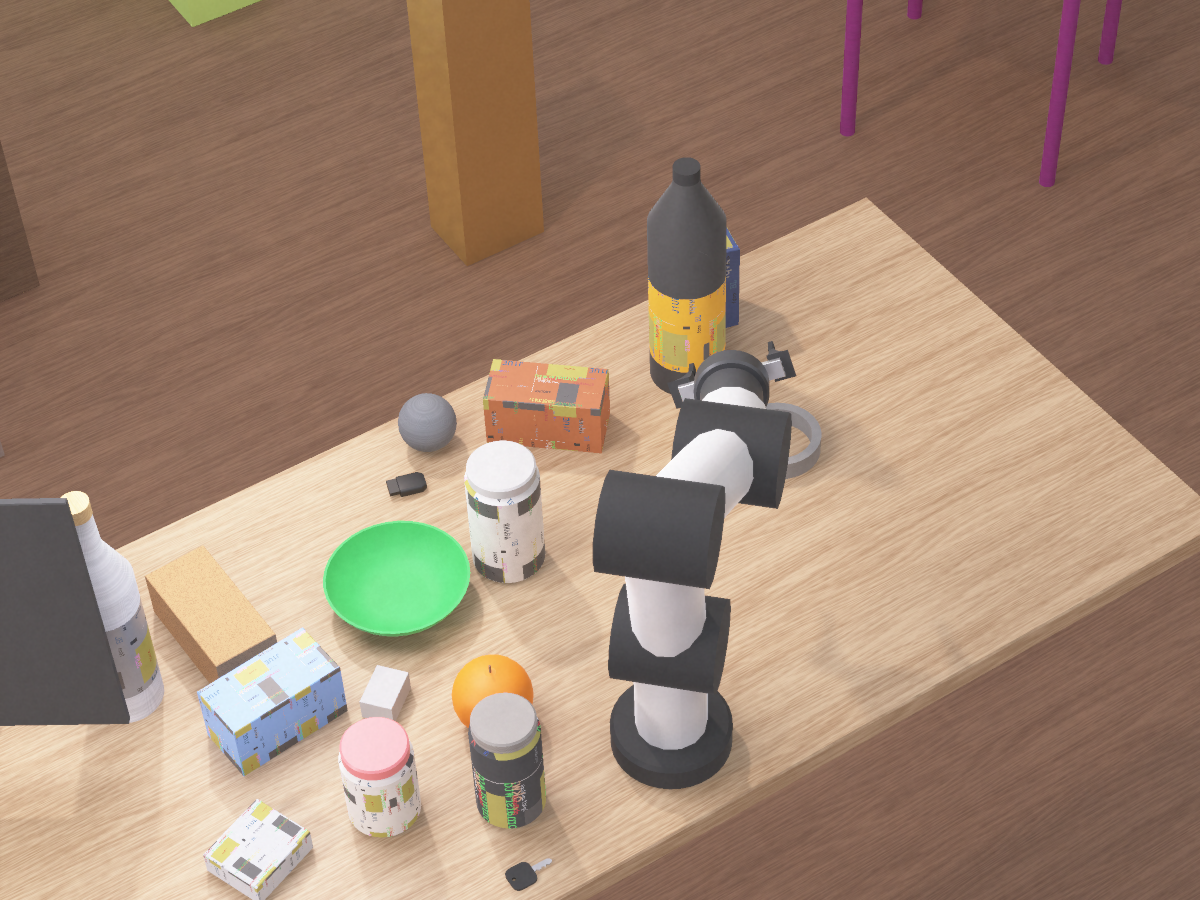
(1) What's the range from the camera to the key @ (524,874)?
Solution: 2.3 meters
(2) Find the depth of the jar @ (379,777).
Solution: 2.3 meters
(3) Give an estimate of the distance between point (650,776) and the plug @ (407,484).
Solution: 0.5 meters
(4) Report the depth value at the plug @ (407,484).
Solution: 2.7 meters
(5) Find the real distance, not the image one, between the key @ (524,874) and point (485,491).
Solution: 0.4 meters
